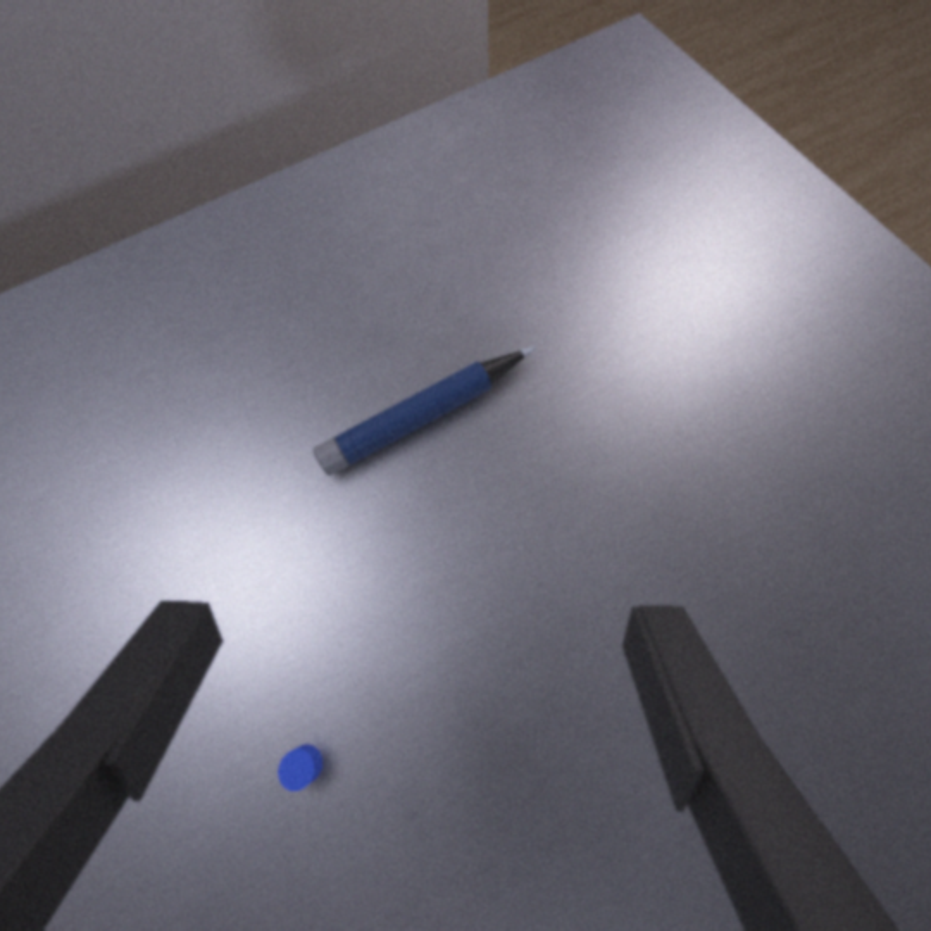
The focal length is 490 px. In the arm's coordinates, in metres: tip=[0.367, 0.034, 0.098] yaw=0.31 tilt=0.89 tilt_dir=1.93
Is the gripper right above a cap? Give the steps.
Cap: pixel (300, 768)
Spot straight below the gripper: (461, 632)
Gap right in the picture ≈ -0.070 m
Gap up in the picture ≈ -0.058 m
Picture right, in the arm's axes = (cos(yaw), sin(yaw)) = (cos(0.31), sin(0.31)) = (0.952, 0.305)
Picture up, in the arm's axes = (-sin(yaw), cos(yaw)) = (-0.305, 0.952)
Move = gap right × picture right + gap up × picture up = -0.070 × (0.952, 0.305) + (-0.058) × (-0.305, 0.952) = (-0.049, -0.077) m
New position = tip + move = (0.367, 0.034) + (-0.049, -0.077) = (0.318, -0.043) m
Length of the move = √((-0.049)² + (-0.077)²) = 0.091 m
Lined up (within 0.02 m)? 0.091 ≥ 0.02, so no
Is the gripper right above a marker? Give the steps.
Marker: pixel (414, 412)
Spot straight below the gripper: (461, 632)
Gap right in the picture ≈ -0.026 m
Gap up in the picture ≈ 0.113 m
Picture right, in the arm's axes = (cos(yaw), sin(yaw)) = (cos(0.31), sin(0.31)) = (0.952, 0.305)
Picture up, in the arm's axes = (-sin(yaw), cos(yaw)) = (-0.305, 0.952)
Move = gap right × picture right + gap up × picture up = -0.026 × (0.952, 0.305) + 0.113 × (-0.305, 0.952) = (-0.059, 0.100) m
New position = tip + move = (0.367, 0.034) + (-0.059, 0.100) = (0.308, 0.134) m
Length of the move = √((-0.059)² + 0.100²) = 0.116 m
Lined up (within 0.02 m)? 0.116 ≥ 0.02, so no
